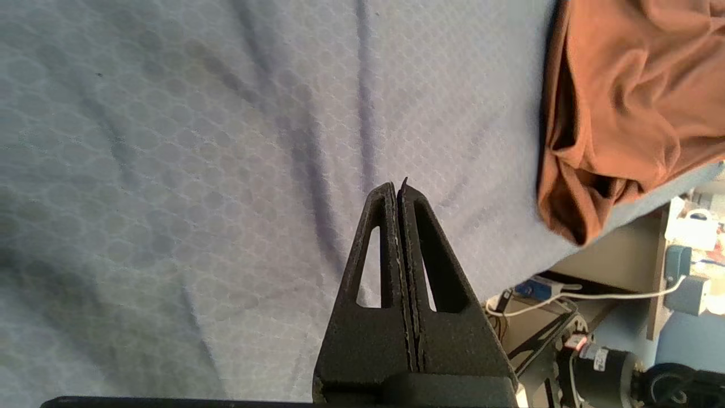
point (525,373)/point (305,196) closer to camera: Point (305,196).
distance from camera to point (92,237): 11.1 centimeters.
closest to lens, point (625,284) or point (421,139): Point (421,139).
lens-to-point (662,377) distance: 46.4 centimeters.
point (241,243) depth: 14.7 centimeters.
